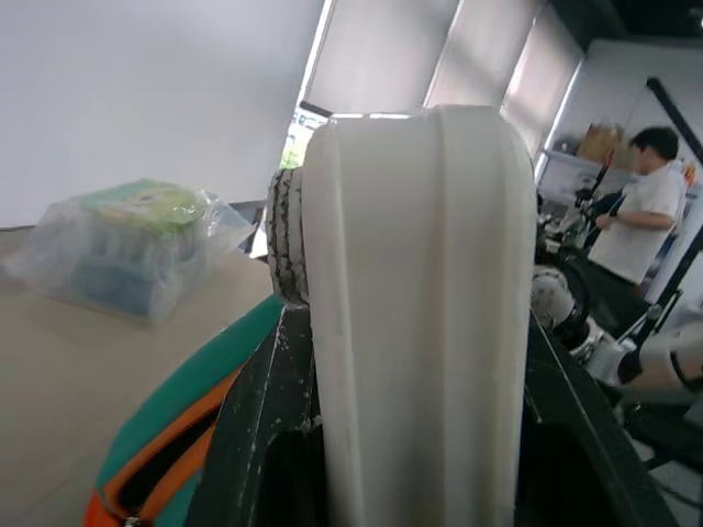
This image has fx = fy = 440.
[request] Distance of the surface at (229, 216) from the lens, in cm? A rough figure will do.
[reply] Looks like 74 cm.
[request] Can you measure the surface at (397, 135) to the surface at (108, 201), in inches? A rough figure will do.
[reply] Straight line: 23 in.
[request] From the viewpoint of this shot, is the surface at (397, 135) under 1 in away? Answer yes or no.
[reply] no
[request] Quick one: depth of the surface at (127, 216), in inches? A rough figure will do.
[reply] Roughly 21 in.
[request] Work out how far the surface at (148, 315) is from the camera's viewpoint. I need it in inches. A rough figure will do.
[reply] Its depth is about 21 in.
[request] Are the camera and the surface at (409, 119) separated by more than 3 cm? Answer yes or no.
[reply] yes
